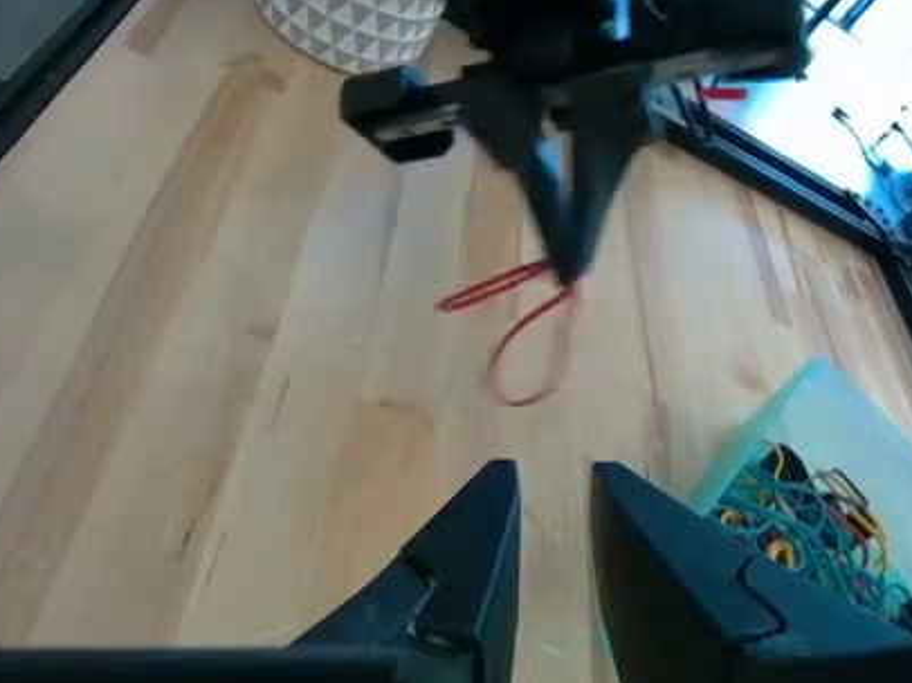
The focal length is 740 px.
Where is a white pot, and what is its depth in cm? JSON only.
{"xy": [358, 19], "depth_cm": 47.7}
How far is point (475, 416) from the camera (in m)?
0.388
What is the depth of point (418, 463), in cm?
35.3
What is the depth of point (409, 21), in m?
0.494
